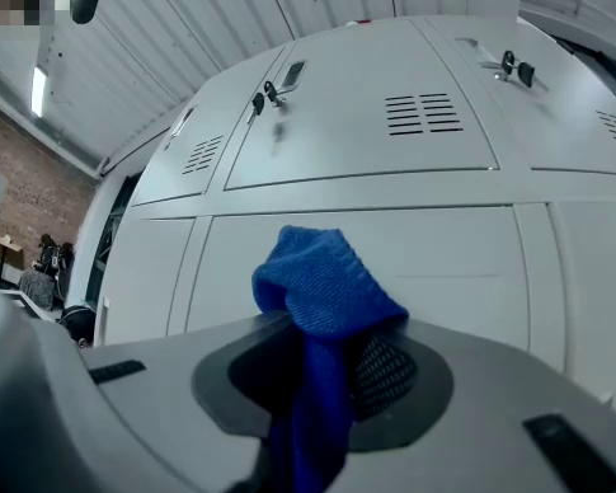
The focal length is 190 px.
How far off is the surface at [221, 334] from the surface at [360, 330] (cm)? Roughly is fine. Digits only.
6

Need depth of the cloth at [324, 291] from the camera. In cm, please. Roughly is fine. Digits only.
8

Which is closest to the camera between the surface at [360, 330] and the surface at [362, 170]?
surface at [360, 330]

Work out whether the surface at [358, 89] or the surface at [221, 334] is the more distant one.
surface at [358, 89]

